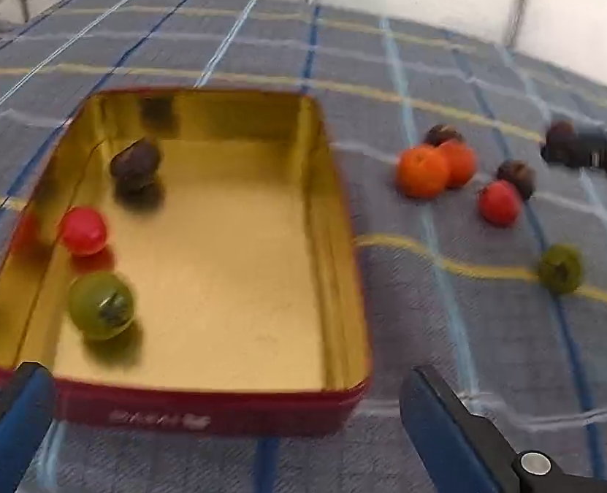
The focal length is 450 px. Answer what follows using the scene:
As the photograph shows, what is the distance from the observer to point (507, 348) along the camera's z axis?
255mm

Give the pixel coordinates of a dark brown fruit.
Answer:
(137, 163)

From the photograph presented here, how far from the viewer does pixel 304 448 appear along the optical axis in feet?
0.657

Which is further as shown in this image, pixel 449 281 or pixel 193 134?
pixel 193 134

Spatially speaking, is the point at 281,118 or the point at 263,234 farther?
the point at 281,118

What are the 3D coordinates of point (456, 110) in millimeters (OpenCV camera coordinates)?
(171, -145, 455)

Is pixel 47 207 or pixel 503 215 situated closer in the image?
pixel 47 207

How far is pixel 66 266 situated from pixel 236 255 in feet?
0.350

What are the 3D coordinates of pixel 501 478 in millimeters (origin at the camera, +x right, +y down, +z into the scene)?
(38, 42, 69)

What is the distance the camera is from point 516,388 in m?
0.236

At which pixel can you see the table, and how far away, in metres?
(194, 52), 0.470 metres

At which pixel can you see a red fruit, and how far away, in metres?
(83, 229), 0.238 metres

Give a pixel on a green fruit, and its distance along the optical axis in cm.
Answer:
(559,269), 27.8 cm

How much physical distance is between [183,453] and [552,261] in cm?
26.3

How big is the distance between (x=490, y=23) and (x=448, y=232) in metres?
0.864

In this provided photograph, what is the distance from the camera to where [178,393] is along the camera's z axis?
161 millimetres

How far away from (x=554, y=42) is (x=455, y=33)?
456mm

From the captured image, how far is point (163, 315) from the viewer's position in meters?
0.239

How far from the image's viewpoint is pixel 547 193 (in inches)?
14.88

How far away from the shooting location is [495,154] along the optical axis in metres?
0.406

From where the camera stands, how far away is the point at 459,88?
19.67 inches
